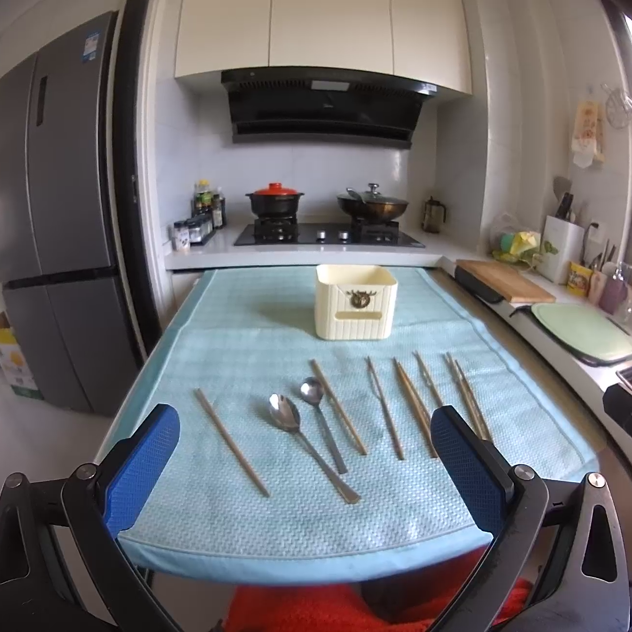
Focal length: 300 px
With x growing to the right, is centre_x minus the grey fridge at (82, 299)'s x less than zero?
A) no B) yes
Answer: A
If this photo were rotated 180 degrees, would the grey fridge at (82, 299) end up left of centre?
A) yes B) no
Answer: B
